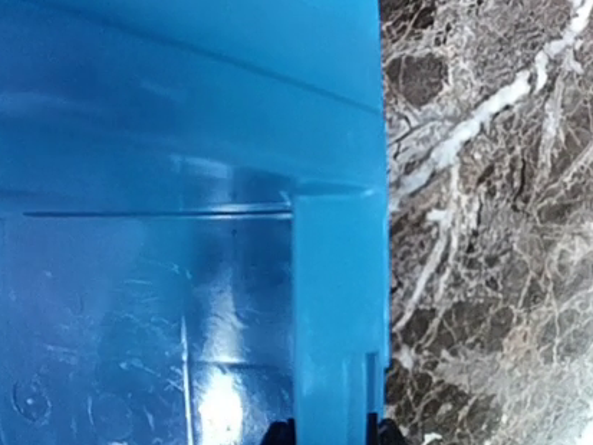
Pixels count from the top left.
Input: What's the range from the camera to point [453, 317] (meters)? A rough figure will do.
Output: 0.13
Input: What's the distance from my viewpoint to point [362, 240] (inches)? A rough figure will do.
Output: 3
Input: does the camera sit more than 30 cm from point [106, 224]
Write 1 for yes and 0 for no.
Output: 0
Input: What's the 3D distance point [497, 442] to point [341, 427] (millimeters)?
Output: 73
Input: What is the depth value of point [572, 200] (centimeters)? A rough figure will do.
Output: 12
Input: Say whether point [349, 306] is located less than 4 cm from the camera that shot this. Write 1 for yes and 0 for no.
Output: 0
